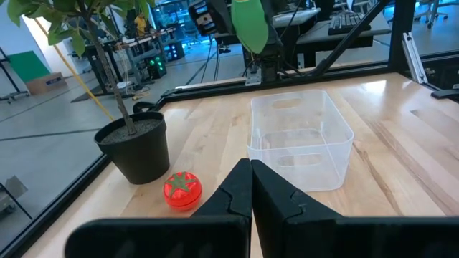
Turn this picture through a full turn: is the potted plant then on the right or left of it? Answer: Left.
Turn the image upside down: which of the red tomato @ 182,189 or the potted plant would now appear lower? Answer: The potted plant.
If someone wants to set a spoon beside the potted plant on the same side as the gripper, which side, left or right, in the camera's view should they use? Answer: Right.
